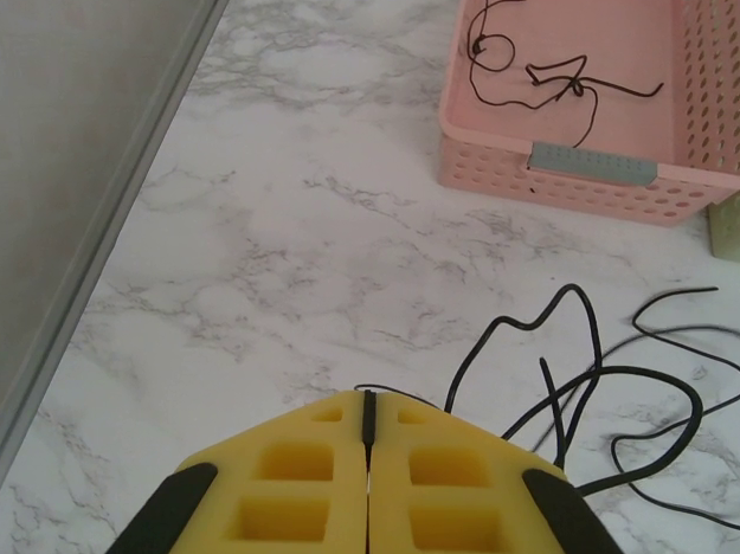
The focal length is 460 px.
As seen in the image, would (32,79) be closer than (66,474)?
No

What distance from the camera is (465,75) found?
42.4 centimetres

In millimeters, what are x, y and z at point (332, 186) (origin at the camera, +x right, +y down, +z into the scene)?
(-32, -78, 395)

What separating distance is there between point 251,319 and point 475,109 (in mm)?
266

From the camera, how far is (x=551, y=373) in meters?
0.331

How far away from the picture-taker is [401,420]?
0.262ft

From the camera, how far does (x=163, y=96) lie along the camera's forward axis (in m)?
0.458

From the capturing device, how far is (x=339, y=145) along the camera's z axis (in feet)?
1.346

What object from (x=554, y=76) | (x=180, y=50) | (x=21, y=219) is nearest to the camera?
(x=21, y=219)

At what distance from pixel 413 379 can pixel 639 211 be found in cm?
21.5

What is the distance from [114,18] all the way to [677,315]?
0.541m

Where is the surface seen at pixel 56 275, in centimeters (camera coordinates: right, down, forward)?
(-27.5, -0.2, 39.8)

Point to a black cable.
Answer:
(594, 329)

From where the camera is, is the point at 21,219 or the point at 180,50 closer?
the point at 21,219

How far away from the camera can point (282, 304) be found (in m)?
0.358

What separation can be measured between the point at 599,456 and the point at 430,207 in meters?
0.219

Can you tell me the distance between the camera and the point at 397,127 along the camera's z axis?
1.362 feet

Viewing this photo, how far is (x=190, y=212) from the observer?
39.1cm
